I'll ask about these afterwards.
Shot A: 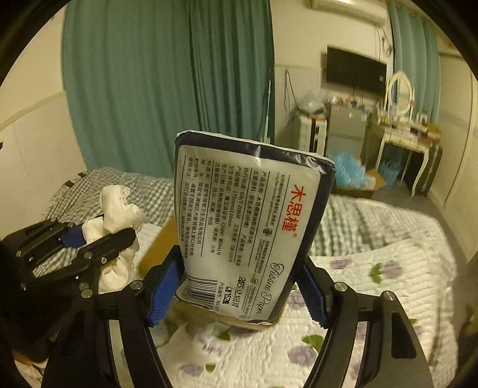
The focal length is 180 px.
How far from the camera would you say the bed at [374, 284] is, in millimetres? About 238 millimeters
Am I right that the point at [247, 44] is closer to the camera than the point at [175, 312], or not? No
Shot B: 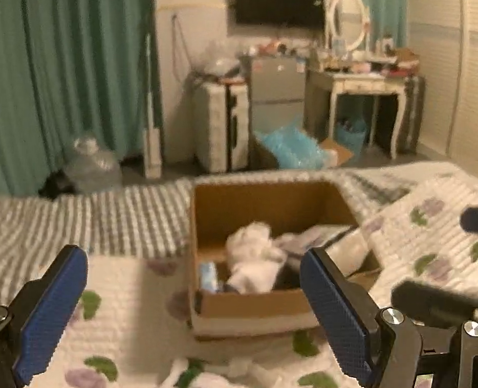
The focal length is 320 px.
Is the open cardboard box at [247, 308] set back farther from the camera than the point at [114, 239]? No
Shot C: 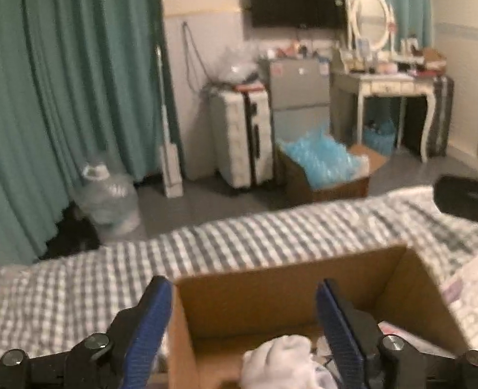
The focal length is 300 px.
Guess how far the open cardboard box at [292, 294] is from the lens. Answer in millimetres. About 243 millimeters
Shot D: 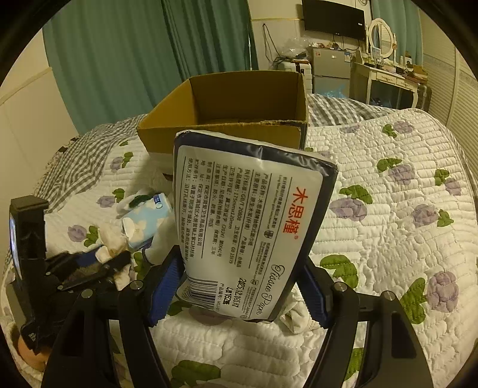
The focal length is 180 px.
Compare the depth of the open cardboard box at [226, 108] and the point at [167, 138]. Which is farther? The open cardboard box at [226, 108]
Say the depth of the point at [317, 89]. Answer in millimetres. About 1350 millimeters
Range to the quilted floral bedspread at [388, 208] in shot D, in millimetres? About 174 millimeters
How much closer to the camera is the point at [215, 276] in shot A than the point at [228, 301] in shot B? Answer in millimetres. 172 millimeters
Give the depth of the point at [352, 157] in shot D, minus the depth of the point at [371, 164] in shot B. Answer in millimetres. -1995 millimeters
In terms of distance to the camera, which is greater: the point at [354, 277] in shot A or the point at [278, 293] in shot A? The point at [354, 277] in shot A
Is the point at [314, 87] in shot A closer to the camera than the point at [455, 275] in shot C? No
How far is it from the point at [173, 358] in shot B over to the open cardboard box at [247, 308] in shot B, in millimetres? About 115 millimeters
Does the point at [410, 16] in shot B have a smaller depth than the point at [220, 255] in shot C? No
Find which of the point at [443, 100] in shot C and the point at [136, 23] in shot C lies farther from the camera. The point at [443, 100] in shot C
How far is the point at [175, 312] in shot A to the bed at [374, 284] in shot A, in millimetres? About 358 millimeters
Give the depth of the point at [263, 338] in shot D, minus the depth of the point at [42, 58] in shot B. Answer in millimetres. -1487 millimeters
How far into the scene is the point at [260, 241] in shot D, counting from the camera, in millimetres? About 85 millimeters
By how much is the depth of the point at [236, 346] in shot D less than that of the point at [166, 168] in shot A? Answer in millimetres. 1413 millimeters
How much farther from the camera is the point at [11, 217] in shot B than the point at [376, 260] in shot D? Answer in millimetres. 327 millimeters
